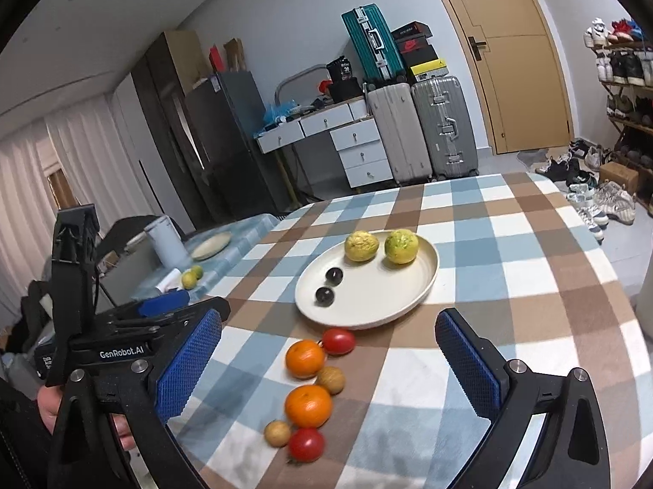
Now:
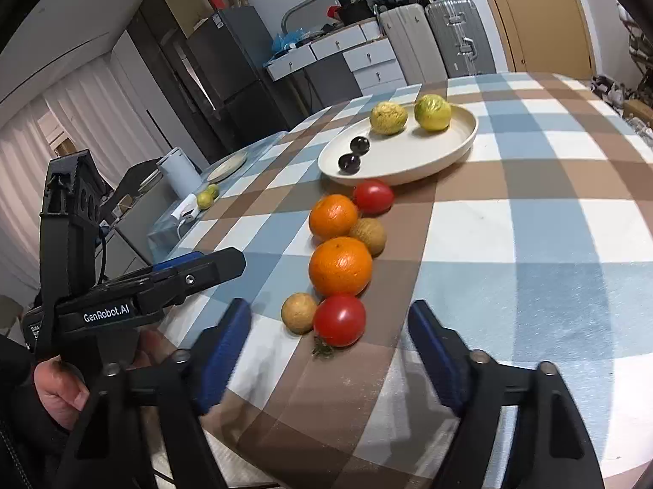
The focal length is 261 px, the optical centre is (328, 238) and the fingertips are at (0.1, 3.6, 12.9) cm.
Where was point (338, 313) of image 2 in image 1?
[305, 442]
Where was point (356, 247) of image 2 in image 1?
[320, 397]
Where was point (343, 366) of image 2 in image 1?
[308, 471]
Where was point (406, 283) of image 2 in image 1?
[357, 419]
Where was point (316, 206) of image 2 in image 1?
[291, 348]
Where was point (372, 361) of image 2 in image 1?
[329, 470]
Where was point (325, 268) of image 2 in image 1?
[296, 410]
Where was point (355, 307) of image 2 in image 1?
[317, 438]
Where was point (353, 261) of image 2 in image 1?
[317, 408]
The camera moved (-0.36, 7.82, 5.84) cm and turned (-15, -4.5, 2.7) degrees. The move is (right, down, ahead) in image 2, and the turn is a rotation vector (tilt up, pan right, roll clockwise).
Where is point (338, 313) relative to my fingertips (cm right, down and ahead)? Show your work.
Match in image 1: (305, 442)
Lens distortion: too large to triangulate
Estimated depth ≈ 14.2 cm
Right of the camera = (x - centre x) × depth / focal length = (338 - 328) × 14.2 / 261 = 0.5 cm
Down from the camera = (y - centre y) × depth / focal length = (313 - 238) × 14.2 / 261 = 4.1 cm
From the fingertips = (right, down, depth) - fingertips = (0.5, 4.1, 14.2) - (0.1, 3.6, 12.9) = (0.4, 0.5, 1.3) cm
Is that point where the fingertips would close? maybe
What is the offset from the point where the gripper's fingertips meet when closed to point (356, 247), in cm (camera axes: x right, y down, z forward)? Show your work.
Match in image 1: (320, 397)
Lens distortion: too large to triangulate
Estimated depth ≈ 17.4 cm
Right of the camera = (x - centre x) × depth / focal length = (356 - 328) × 17.4 / 261 = 1.9 cm
Down from the camera = (y - centre y) × depth / focal length = (247 - 238) × 17.4 / 261 = 0.6 cm
From the fingertips = (right, down, depth) - fingertips = (1.9, 0.6, 17.4) - (0.1, 3.6, 12.9) = (1.8, -3.0, 4.5) cm
Is that point where the fingertips would close? no
